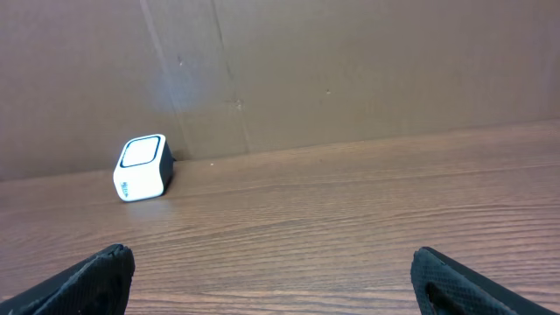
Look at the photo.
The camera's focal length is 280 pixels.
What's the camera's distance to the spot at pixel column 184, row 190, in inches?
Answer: 21.7 in
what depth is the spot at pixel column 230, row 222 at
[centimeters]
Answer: 43.1 cm
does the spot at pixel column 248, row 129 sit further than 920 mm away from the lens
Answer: nope
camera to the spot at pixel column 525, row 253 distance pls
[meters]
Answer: 0.292 m
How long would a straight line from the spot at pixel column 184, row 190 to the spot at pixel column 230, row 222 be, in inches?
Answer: 6.6 in
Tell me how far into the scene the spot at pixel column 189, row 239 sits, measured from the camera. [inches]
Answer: 16.2 in
